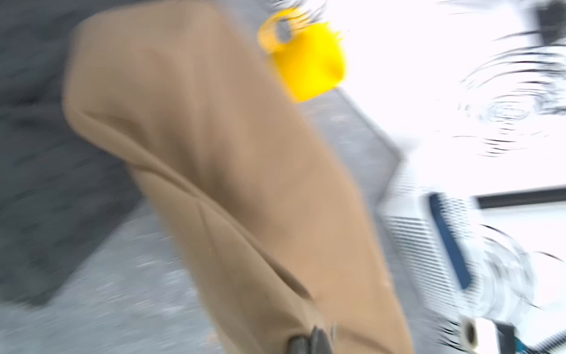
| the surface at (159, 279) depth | 30.7 centimetres |
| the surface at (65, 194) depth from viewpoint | 24.9 centimetres |
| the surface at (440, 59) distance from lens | 51.1 centimetres |
